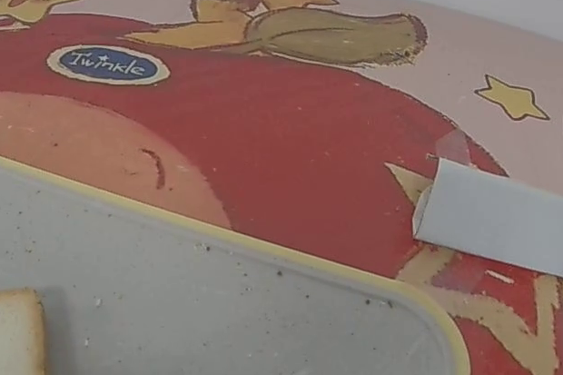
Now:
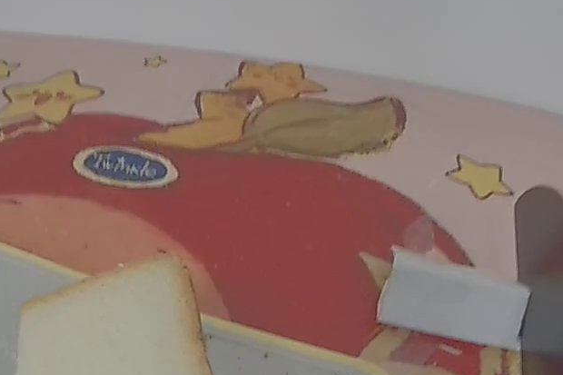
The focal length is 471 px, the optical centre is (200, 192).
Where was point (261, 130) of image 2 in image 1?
[266, 35]
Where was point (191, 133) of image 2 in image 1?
[185, 34]
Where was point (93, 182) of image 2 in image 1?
[70, 79]
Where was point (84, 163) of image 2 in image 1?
[61, 61]
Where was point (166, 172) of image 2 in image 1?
[156, 70]
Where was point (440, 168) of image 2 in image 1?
[469, 86]
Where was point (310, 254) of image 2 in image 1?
[328, 161]
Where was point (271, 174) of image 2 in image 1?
[279, 78]
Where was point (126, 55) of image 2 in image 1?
out of view
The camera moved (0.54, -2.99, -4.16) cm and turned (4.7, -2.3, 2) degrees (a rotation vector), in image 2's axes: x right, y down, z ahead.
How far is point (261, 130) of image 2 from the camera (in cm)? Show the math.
In image 1: (266, 35)
Lens distortion: too large to triangulate
Depth by eye ≈ 31.5 cm
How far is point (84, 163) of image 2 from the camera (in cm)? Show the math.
In image 1: (61, 61)
Lens distortion: too large to triangulate
Depth by eye ≈ 29.4 cm
